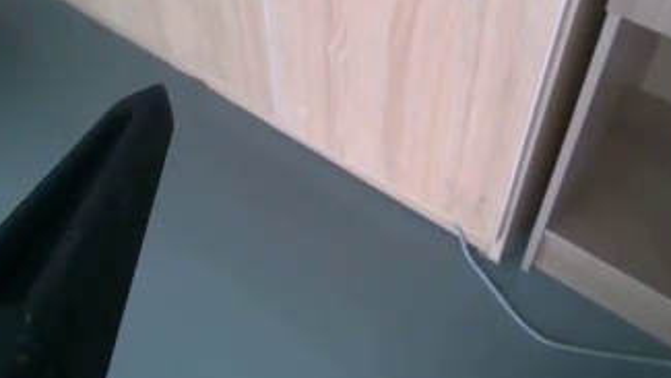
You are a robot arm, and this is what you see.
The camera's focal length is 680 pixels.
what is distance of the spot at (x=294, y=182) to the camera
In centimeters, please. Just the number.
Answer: 125.5
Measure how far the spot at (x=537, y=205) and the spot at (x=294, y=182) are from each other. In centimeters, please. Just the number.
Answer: 44.0
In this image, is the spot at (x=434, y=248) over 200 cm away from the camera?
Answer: no
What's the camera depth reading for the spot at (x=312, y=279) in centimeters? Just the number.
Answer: 114.4
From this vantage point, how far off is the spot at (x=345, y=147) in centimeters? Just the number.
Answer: 114.7
